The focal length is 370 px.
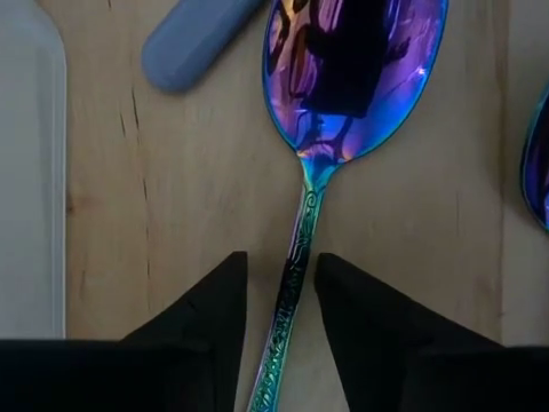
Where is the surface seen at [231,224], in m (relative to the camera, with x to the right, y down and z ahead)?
(-0.012, 0.005, 0.103)

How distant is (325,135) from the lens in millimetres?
94

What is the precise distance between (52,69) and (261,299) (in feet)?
0.287

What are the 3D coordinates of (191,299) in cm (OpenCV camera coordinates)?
(-1.7, 1.9, 7.4)

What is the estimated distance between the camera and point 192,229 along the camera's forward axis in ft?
0.338

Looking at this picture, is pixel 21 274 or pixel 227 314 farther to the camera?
pixel 21 274

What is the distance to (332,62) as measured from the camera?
0.285 ft

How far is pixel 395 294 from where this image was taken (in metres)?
0.079

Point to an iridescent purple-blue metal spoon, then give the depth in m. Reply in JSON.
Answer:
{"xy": [350, 80], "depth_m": 0.087}

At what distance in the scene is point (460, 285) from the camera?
104 mm

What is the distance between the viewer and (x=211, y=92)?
3.98 inches

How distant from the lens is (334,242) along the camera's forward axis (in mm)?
103

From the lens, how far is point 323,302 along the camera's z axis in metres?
0.100

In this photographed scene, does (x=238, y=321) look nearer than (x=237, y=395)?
Yes

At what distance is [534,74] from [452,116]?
2.4 cm

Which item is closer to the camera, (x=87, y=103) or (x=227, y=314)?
(x=227, y=314)

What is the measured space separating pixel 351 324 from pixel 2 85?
0.113 metres

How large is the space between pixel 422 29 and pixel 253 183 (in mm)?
54
